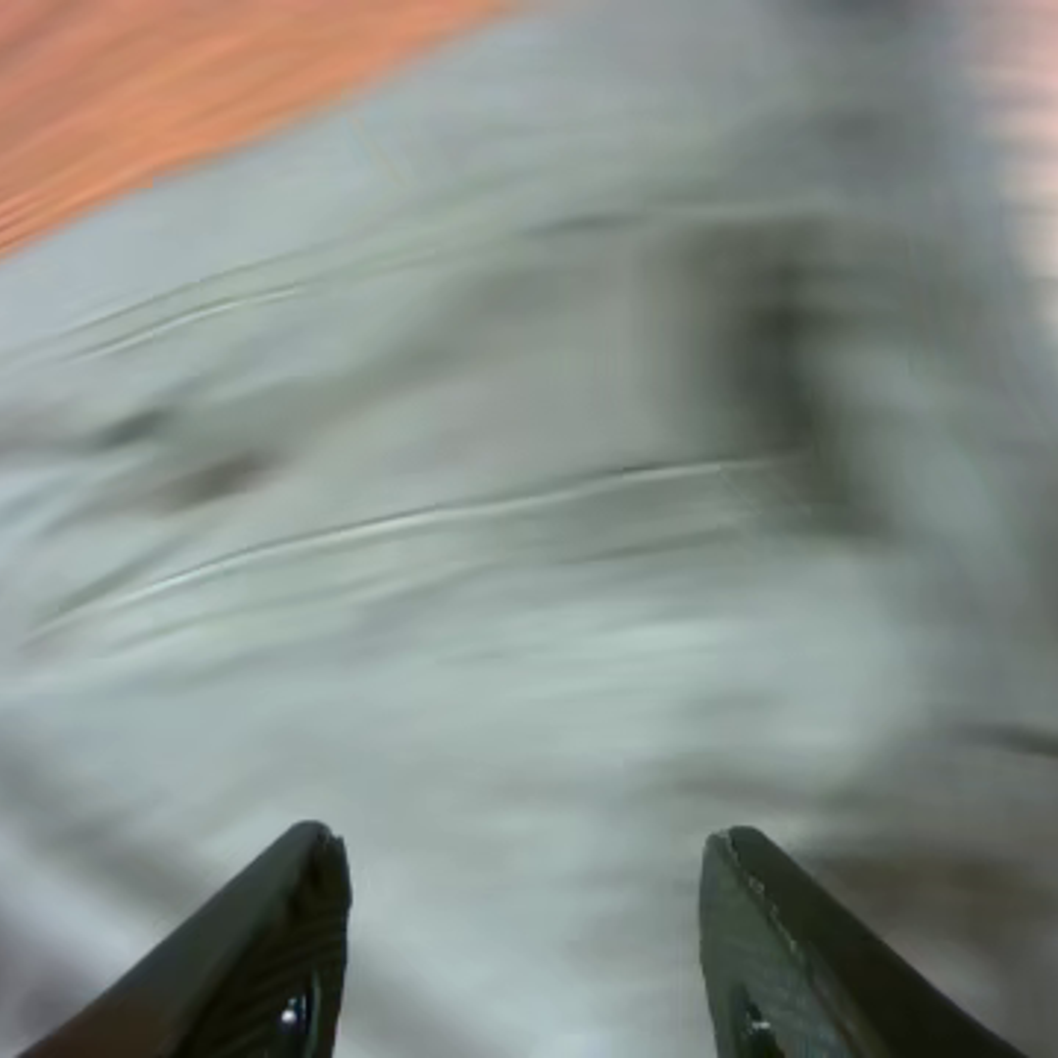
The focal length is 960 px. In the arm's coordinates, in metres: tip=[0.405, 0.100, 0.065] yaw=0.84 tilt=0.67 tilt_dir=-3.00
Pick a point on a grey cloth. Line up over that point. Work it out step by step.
Grey cloth: pixel (474, 498)
Going straight down, the gripper lands at: (761, 722)
Offset right in the picture ≈ -0.060 m
Offset up in the picture ≈ 0.039 m
Picture right, in the arm's axes = (cos(yaw), sin(yaw)) = (cos(0.84), sin(0.84)) = (0.667, 0.745)
Picture up, in the arm's axes = (-sin(yaw), cos(yaw)) = (-0.745, 0.667)
Move = offset right * picture right + offset up * picture up = -0.060 * (0.667, 0.745) + 0.039 * (-0.745, 0.667) = (-0.069, -0.019) m
Target = tip + move = (0.405, 0.100) + (-0.069, -0.019) = (0.336, 0.081) m
Distance to move = sqrt((-0.069)^2 + (-0.019)^2) = 0.072 m
Lined up already (within 0.02 m)? 0.072 >= 0.02, so no
